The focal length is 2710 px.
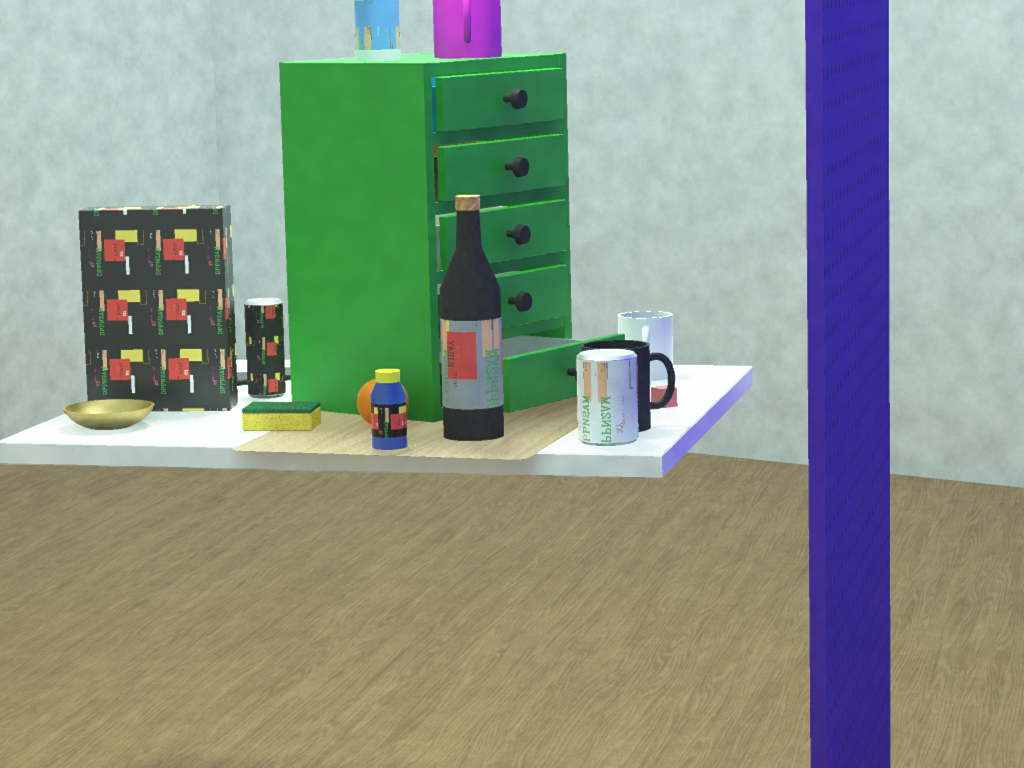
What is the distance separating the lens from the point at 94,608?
531.2 cm

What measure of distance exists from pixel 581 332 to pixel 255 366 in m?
3.308

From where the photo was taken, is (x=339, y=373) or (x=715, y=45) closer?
(x=339, y=373)

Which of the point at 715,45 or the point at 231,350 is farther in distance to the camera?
the point at 715,45

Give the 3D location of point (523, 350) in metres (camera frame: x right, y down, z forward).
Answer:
(0.016, -0.046, 3.746)

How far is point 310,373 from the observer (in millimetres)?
3616

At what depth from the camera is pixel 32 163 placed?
279.83 inches

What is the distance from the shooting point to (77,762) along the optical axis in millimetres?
4278

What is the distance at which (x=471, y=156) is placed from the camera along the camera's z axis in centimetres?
350.5

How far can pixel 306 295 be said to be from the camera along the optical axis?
11.814 ft

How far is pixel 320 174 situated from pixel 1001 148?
299.0 cm

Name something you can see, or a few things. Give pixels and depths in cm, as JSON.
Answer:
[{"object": "bottle", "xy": [388, 411], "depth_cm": 330.3}, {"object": "bowl", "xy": [108, 413], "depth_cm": 346.9}]

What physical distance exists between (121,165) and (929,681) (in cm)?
344.3

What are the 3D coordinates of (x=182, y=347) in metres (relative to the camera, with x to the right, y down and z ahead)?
(-0.441, -0.049, 3.625)

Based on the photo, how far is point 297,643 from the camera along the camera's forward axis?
4998mm

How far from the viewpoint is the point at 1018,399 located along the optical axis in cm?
626.2

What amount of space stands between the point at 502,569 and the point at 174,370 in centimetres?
202.4
